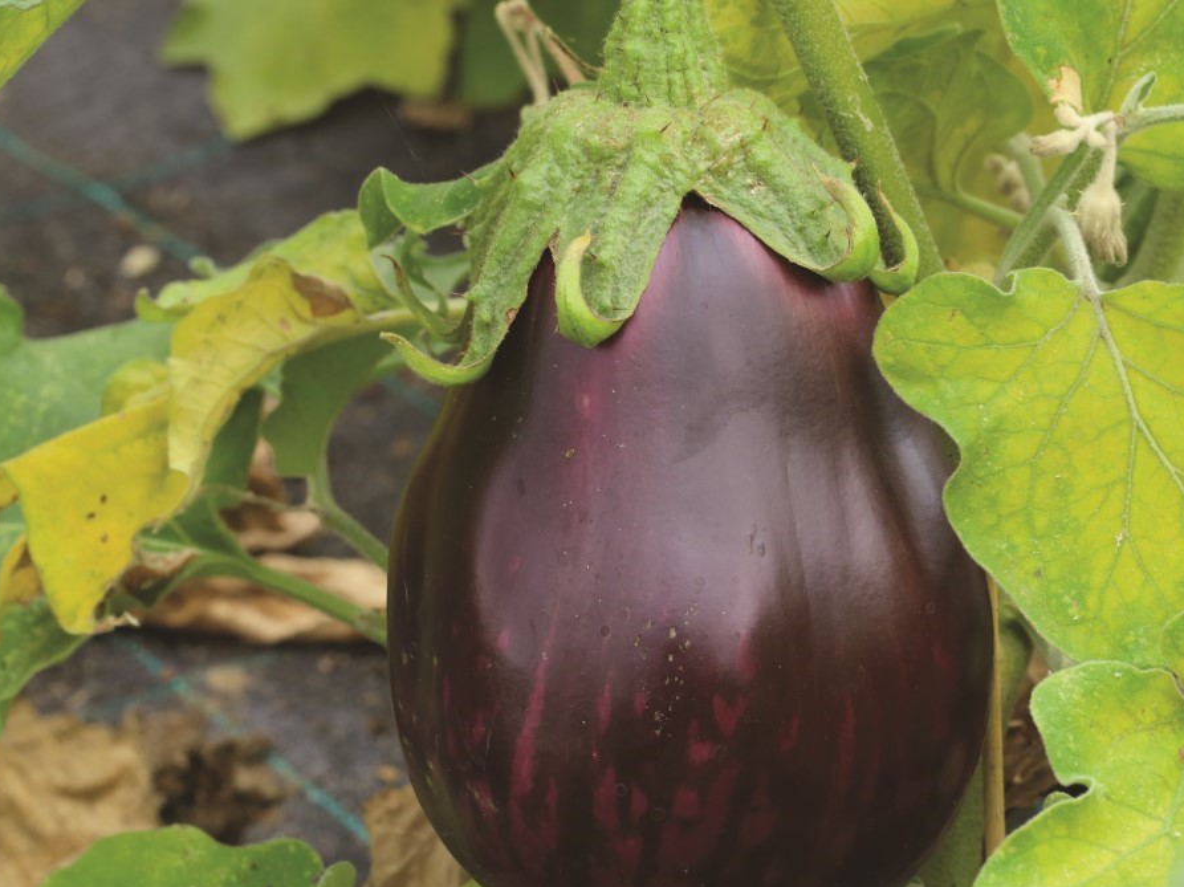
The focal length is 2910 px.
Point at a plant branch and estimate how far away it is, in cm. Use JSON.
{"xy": [306, 595], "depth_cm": 73.1}
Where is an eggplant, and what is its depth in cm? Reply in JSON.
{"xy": [688, 614], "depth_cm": 54.7}
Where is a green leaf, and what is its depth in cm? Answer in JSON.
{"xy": [1122, 455], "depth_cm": 56.4}
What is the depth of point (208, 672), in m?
1.027
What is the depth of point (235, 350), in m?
0.663
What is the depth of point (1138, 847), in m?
0.523
